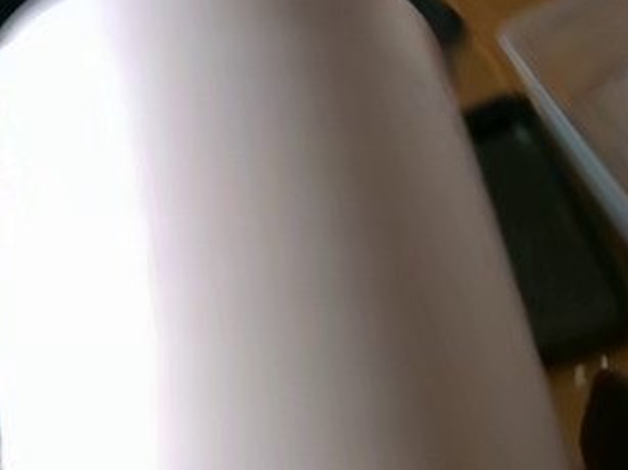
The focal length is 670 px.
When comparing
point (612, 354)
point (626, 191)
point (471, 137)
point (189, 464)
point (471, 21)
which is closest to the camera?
point (189, 464)

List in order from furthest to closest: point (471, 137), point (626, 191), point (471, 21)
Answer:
point (471, 21), point (471, 137), point (626, 191)

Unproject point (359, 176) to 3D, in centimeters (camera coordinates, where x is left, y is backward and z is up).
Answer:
(-0.4, -6.9, 0.6)

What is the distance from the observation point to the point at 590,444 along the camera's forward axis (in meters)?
0.092

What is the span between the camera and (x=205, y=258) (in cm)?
6.2

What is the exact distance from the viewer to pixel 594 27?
0.585 metres

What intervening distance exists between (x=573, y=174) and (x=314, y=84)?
54.0cm

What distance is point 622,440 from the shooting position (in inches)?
3.33

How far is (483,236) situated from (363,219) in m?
0.020

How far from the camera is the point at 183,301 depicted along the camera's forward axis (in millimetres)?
60

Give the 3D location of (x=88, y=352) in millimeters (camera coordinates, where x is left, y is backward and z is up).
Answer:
(21, -62, -11)

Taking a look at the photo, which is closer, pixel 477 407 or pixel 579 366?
pixel 477 407

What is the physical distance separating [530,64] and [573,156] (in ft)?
0.320

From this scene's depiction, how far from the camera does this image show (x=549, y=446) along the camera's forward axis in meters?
0.070

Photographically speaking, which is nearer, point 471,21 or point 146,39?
point 146,39

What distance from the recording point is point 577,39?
23.26 inches

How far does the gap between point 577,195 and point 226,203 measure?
1.747ft

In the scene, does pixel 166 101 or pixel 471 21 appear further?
pixel 471 21

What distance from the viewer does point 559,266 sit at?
20.35 inches

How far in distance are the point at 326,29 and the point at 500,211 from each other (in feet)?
1.734

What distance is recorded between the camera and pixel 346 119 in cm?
7.2

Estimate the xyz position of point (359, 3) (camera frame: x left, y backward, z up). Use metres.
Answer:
(-0.006, -0.082, 0.029)

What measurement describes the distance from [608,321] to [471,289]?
1.439ft
